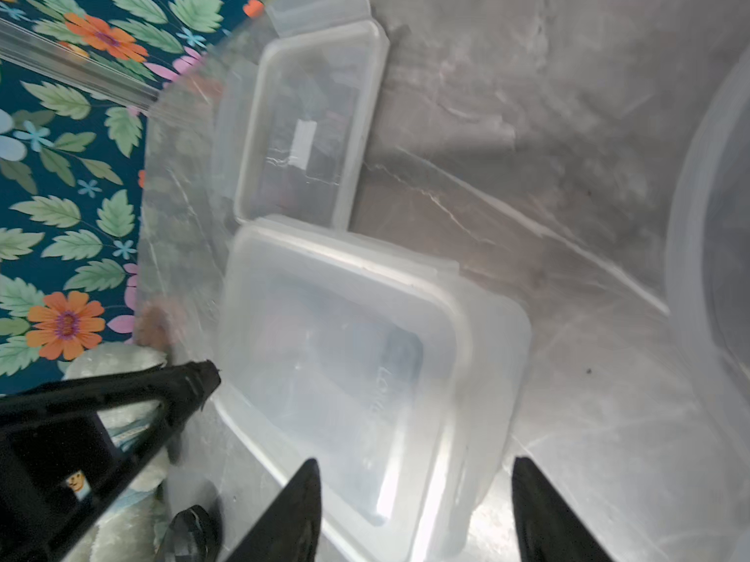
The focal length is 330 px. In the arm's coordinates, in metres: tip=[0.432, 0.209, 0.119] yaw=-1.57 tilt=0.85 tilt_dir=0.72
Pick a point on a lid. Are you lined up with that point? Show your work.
Lid: pixel (318, 70)
Spot straight below the gripper: (522, 413)
Offset right in the image: about -0.163 m
Offset up in the image: about 0.256 m
Image right, in the arm's axes = (cos(yaw), sin(yaw)) = (cos(-1.57), sin(-1.57)) = (0.001, -1.000)
Image up, in the arm's axes = (-sin(yaw), cos(yaw)) = (1.000, 0.001)
Move = offset right * image right + offset up * image up = -0.163 * (0.001, -1.000) + 0.256 * (1.000, 0.001) = (0.256, 0.163) m
Target = tip + move = (0.432, 0.209) + (0.256, 0.163) = (0.688, 0.372) m
Length of the move = sqrt(0.256^2 + 0.163^2) = 0.303 m
Lined up (within 0.02 m)? 0.303 >= 0.02, so no
